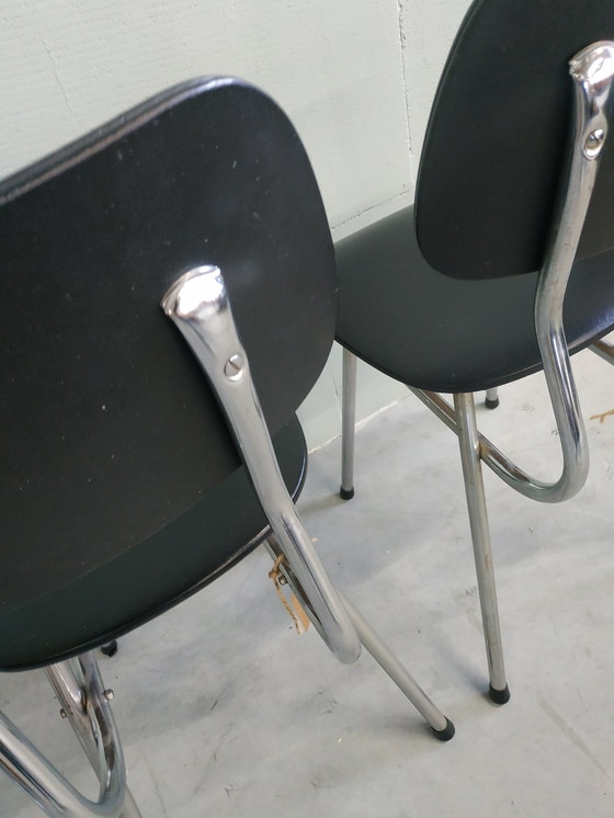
<question>From this vantage point, how far off is the polished chrome tube near column 253, row 438? I need it in inches.</question>
<answer>Approximately 32.3 in.</answer>
<question>Quick one: depth of the spot at column 171, row 214? I need it in inches.</question>
<answer>Approximately 27.2 in.</answer>
<question>the depth at the chrome tubular leg near column 480, row 544? I need it in inches.</question>
<answer>Approximately 50.2 in.</answer>
<question>Find the depth of the spot at column 417, row 42. I need it in inches.</question>
<answer>Approximately 58.4 in.</answer>
<question>Estimate how far the chrome tubular leg near column 480, row 544 lies from the polished chrome tube near column 253, row 438 in the physical scene. I need it in inches.</question>
<answer>Approximately 21.3 in.</answer>
